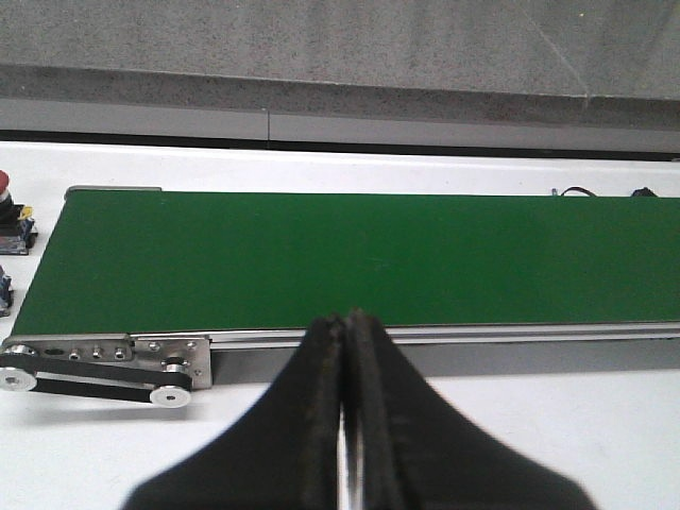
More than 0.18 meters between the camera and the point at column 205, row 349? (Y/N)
Y
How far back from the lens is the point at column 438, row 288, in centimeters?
Roughly 40.9 centimeters from the viewpoint.
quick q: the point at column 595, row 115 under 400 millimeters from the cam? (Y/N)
N
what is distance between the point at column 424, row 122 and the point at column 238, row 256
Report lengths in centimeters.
31.6 centimeters or so.
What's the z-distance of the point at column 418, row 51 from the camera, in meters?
Close to 0.655 meters.
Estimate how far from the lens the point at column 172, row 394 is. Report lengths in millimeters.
Approximately 359 millimeters.
